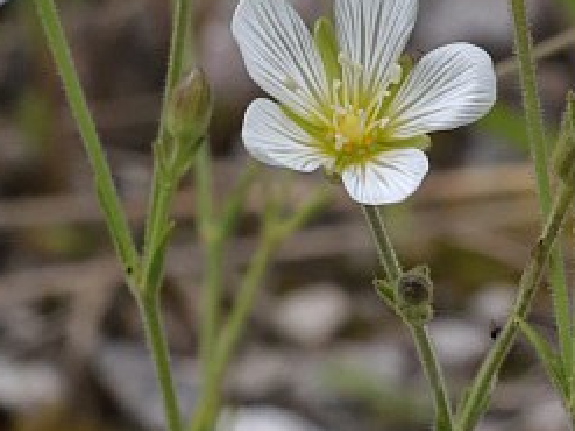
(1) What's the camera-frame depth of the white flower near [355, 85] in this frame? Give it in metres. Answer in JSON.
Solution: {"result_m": 0.277}
